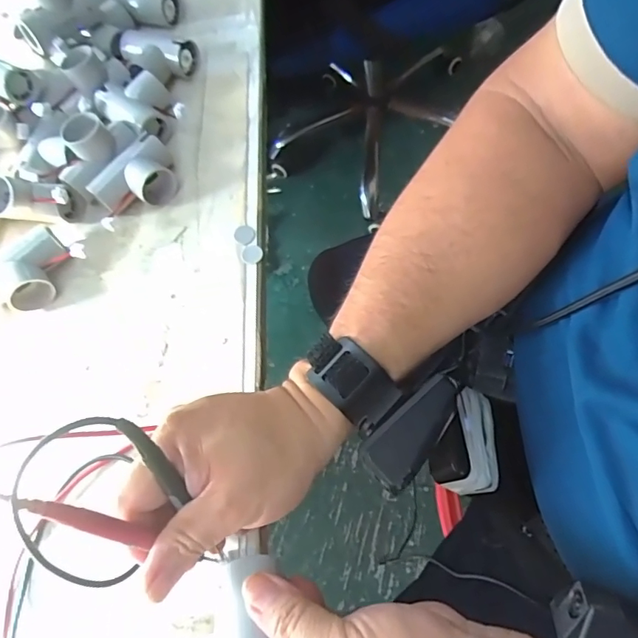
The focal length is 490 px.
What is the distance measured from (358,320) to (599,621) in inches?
6.94

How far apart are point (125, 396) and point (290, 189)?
3.685 feet

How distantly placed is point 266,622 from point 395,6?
0.96m

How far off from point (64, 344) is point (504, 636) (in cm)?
36.1

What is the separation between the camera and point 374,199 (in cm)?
124.5

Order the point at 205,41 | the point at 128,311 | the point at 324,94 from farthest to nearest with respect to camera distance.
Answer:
the point at 324,94
the point at 205,41
the point at 128,311

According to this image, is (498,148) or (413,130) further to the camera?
(413,130)

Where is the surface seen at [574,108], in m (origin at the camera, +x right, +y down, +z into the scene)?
(0.137, -0.112, 0.261)

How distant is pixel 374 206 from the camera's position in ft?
4.09

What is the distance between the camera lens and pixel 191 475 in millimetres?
252

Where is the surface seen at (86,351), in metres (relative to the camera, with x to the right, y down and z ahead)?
(-0.186, 0.026, 0.388)

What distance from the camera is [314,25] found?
0.85m

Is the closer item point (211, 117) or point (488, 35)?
point (211, 117)

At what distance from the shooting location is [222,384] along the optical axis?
0.35m

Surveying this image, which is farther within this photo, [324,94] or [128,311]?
[324,94]

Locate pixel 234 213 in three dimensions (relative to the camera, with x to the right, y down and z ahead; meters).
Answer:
(-0.073, -0.091, 0.423)

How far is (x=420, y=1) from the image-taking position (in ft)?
2.84

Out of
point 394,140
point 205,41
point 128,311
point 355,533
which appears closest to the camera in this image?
point 128,311

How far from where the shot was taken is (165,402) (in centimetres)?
35.7

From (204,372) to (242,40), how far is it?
1.216 ft

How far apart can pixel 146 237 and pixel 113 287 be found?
5.3cm

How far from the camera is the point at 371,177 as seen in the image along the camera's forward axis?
125.6cm

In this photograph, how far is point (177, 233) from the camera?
42.2cm
